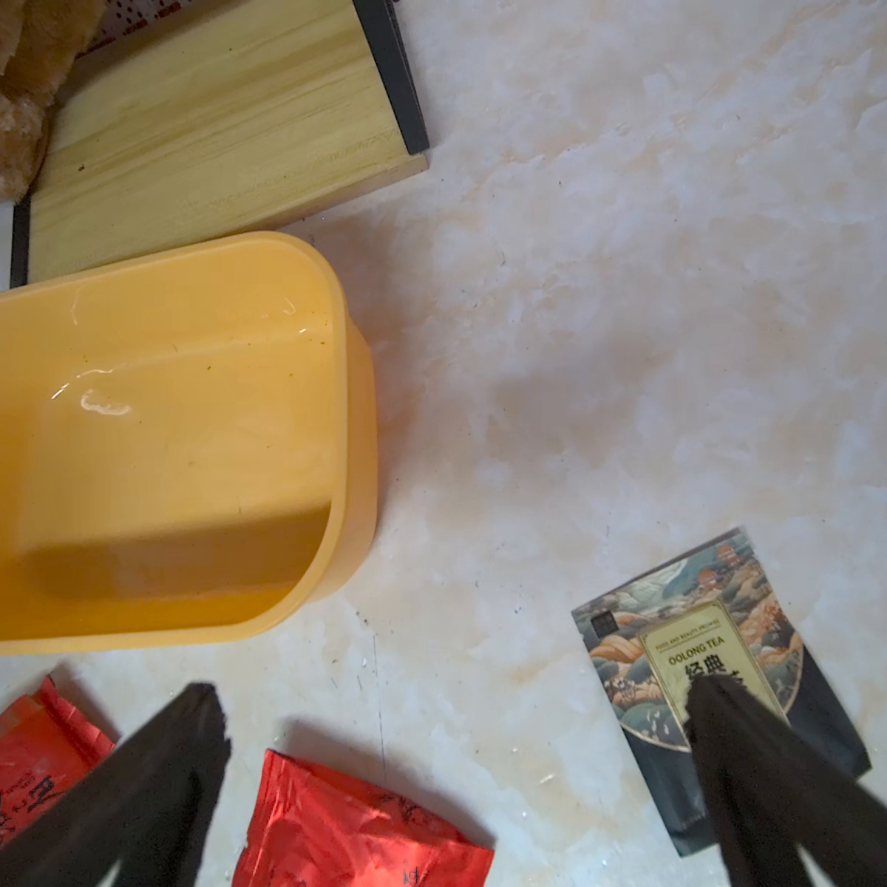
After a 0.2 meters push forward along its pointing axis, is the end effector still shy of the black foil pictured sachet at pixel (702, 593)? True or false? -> False.
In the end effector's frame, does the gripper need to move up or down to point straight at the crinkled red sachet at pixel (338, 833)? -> down
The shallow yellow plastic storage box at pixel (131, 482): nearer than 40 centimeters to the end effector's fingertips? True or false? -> True.
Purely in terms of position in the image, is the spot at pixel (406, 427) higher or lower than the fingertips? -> Higher.
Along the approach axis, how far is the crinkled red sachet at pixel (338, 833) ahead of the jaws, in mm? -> 54
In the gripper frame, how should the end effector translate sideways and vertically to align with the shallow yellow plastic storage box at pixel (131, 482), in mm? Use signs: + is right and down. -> [-190, 63]
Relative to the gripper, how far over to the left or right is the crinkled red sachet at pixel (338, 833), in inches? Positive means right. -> -1.9
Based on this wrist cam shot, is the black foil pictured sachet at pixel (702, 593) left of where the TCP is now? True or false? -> False.
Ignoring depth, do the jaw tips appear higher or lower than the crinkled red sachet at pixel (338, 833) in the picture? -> Higher.
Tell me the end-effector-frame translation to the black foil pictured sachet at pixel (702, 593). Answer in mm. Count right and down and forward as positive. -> [106, 62, 101]
